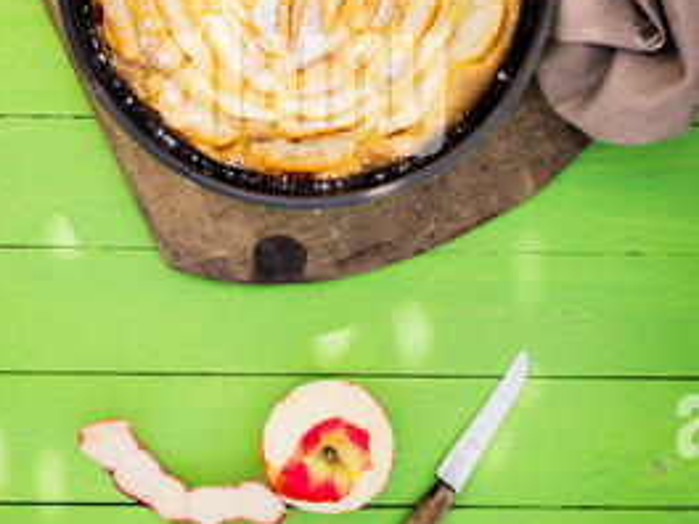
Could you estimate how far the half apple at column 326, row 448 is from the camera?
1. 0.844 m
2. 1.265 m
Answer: 1
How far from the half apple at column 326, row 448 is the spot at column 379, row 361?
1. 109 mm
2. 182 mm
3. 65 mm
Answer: 3
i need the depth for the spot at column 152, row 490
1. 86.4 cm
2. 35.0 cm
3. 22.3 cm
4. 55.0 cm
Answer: 1
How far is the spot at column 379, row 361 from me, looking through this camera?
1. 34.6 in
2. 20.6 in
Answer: 1
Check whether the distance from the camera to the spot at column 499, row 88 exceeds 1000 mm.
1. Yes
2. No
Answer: 2
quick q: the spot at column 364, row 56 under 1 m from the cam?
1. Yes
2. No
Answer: 1
